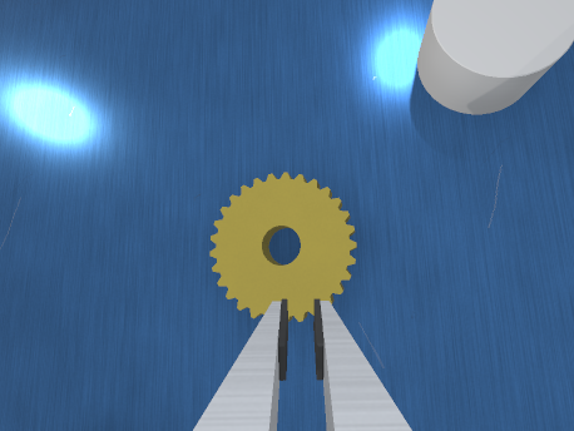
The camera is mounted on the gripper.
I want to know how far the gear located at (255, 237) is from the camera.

About 12.8 centimetres

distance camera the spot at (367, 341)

About 12.7 centimetres

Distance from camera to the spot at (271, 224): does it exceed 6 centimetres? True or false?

True

